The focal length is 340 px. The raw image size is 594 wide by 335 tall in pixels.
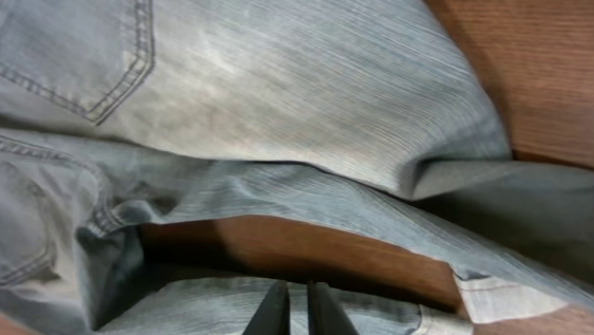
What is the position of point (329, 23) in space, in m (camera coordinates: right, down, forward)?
(0.017, -0.075, 0.178)

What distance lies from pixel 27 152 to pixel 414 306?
0.29m

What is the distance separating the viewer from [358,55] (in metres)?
0.17

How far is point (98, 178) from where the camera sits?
227 millimetres

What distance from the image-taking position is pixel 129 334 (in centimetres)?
20.1

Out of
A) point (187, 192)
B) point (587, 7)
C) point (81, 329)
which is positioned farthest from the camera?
point (81, 329)

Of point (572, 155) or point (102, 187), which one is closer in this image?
point (572, 155)

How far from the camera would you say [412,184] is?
0.16m

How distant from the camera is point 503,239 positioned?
0.560ft

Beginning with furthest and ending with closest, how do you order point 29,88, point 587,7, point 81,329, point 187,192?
point 81,329 > point 29,88 > point 187,192 > point 587,7

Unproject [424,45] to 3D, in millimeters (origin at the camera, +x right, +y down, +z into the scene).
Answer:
(62, -59, 164)

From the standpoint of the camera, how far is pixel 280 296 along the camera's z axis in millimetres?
81

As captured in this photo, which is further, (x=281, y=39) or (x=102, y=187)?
(x=102, y=187)

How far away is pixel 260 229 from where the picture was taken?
23.4cm

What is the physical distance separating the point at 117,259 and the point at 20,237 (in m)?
0.15

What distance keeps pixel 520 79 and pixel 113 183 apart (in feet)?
0.78

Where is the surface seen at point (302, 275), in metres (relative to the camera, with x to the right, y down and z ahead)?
(0.004, 0.075, 0.236)

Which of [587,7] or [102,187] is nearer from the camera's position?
[587,7]

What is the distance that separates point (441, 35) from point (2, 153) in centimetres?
31.1

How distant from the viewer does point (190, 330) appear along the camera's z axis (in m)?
0.20

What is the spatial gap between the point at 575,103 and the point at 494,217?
0.07 metres

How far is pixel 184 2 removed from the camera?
20.1cm

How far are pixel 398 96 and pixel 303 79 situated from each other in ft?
0.16
